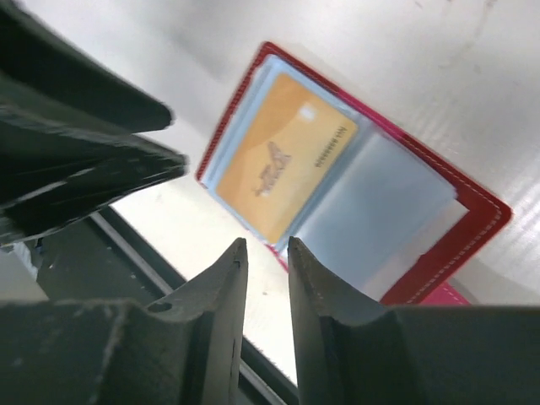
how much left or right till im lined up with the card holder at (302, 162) From here, 0.019 meters right.
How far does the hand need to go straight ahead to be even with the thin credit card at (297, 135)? Approximately 0.065 meters.
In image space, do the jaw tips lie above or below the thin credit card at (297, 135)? The jaw tips appear below the thin credit card at (297, 135) in the photo.
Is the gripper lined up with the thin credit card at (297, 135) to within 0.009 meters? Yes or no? no
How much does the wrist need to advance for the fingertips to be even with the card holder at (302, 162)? Still 0.055 meters.
